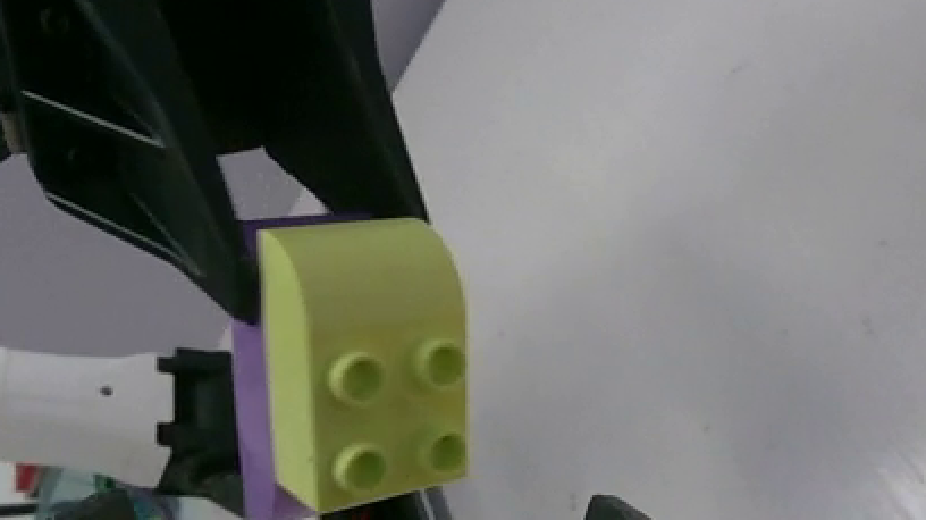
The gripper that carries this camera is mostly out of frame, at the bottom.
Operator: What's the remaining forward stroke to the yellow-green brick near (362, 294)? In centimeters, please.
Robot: I'd say 2.8 cm.
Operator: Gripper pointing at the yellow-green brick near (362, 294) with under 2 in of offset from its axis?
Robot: Yes.
